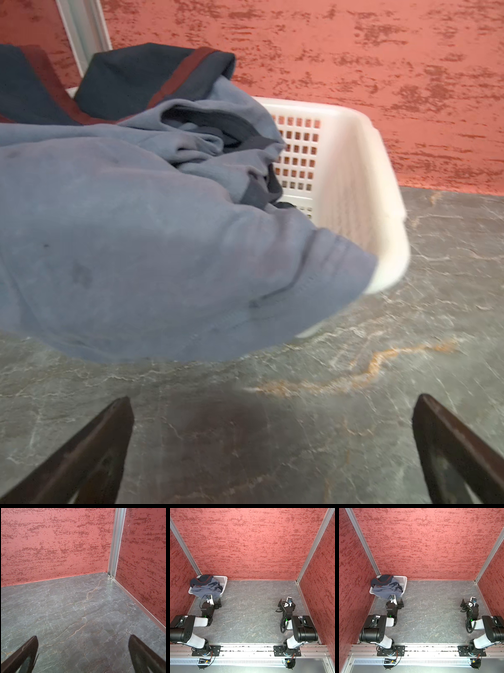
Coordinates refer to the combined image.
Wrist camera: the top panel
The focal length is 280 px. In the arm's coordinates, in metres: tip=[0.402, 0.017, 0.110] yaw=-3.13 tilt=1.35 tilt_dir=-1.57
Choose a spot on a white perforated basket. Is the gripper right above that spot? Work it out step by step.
White perforated basket: pixel (360, 174)
Going straight down, the gripper lands at: (262, 496)
Gap right in the image ≈ 0.078 m
Gap up in the image ≈ 0.182 m
Image right, in the arm's axes = (cos(yaw), sin(yaw)) = (cos(-3.13), sin(-3.13)) = (-1.000, -0.012)
Image up, in the arm's axes = (-sin(yaw), cos(yaw)) = (0.012, -1.000)
Move = gap right × image right + gap up × image up = 0.078 × (-1.000, -0.012) + 0.182 × (0.012, -1.000) = (-0.076, -0.183) m
Target = tip + move = (0.402, 0.017) + (-0.076, -0.183) = (0.326, -0.166) m
Length of the move = √((-0.076)² + (-0.183)²) = 0.198 m
Lined up (within 0.02 m)? 0.198 ≥ 0.02, so no
